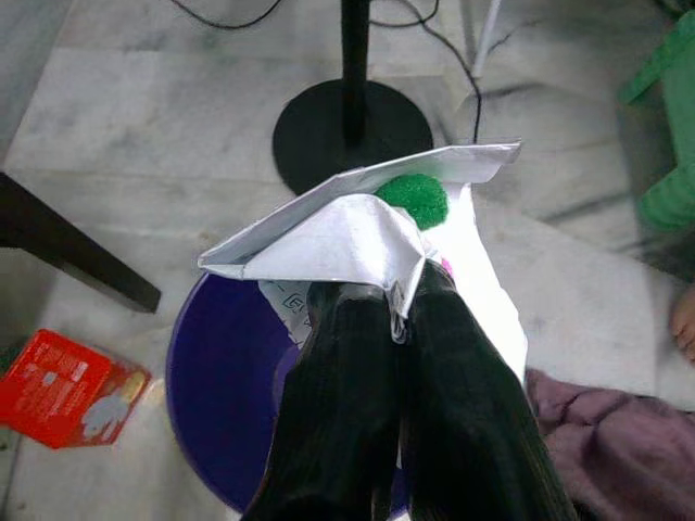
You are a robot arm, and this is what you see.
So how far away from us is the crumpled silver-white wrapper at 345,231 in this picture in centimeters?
8.3 cm
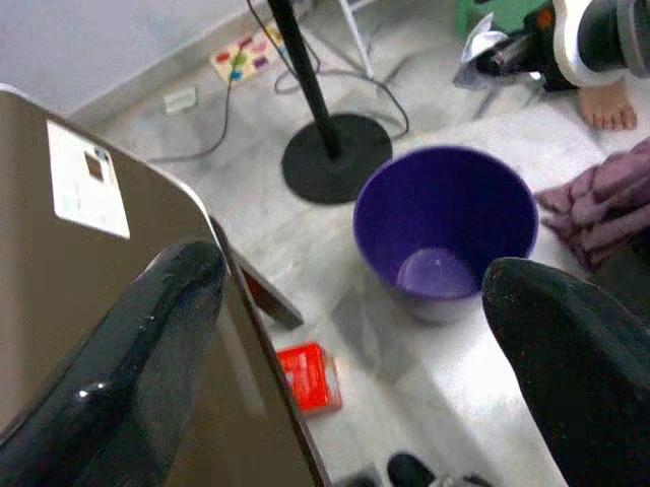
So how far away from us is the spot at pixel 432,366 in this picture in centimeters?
79.2 cm
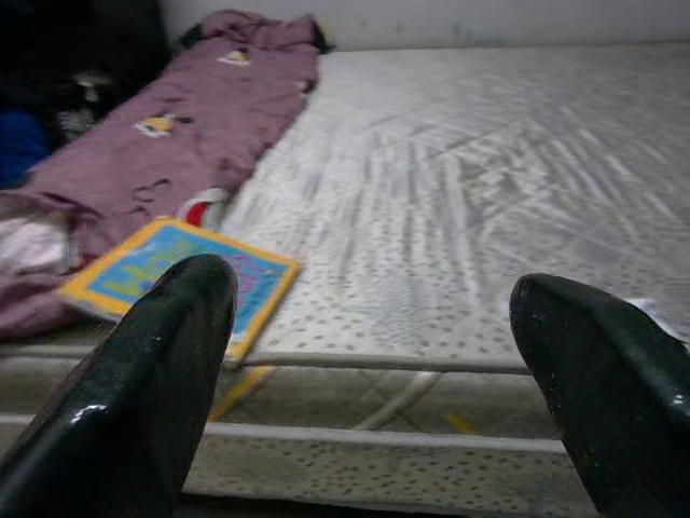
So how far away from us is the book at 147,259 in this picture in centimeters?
46.7 cm
